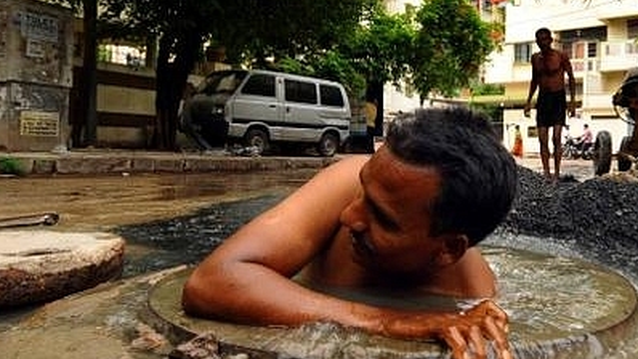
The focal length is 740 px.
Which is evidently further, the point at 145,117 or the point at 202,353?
the point at 145,117

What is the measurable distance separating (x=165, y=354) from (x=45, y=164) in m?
8.83

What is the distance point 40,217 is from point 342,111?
1374 cm

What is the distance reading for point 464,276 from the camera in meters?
2.42

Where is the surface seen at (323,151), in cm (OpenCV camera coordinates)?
(11, -67, 1785)

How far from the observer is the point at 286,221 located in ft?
6.99

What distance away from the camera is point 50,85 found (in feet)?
39.6

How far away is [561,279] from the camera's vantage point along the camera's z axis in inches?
116

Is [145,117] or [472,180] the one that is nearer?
[472,180]

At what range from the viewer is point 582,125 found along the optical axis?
32.2 metres

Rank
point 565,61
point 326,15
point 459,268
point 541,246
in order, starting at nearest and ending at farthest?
1. point 459,268
2. point 541,246
3. point 565,61
4. point 326,15

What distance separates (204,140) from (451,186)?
14.1 meters

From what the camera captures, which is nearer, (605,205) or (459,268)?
(459,268)

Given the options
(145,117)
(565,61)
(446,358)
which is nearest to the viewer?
(446,358)

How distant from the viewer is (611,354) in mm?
2108

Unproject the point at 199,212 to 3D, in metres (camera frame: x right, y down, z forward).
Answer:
(-0.96, 0.27, 6.02)

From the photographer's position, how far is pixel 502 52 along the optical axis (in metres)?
39.1

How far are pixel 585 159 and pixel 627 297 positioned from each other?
26.7m

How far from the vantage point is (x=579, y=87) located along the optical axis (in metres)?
35.2

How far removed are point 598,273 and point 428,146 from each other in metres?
1.61

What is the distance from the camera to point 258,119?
51.5ft

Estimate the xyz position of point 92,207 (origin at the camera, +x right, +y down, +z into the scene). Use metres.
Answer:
(-1.87, 0.24, 6.25)

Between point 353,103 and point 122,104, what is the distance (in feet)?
21.2
